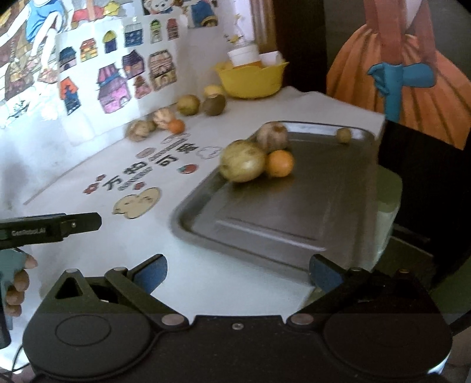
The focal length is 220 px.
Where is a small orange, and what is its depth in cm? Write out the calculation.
Position in the image: (280, 161)
Opposite edges: (265, 163), (293, 163)
Size in pixels = 293 - 265 = 28 px
Actual size ≈ 3.5 cm
Depth = focal length · actual size / size in pixels = 220 · 3.5 / 28 = 27.5 cm
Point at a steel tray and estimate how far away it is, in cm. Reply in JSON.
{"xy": [272, 224], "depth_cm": 22.3}
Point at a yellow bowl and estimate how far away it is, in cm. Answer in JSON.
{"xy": [249, 81], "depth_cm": 50.1}
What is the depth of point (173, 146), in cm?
39.2
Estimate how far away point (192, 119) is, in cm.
49.1
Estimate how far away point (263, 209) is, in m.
0.24
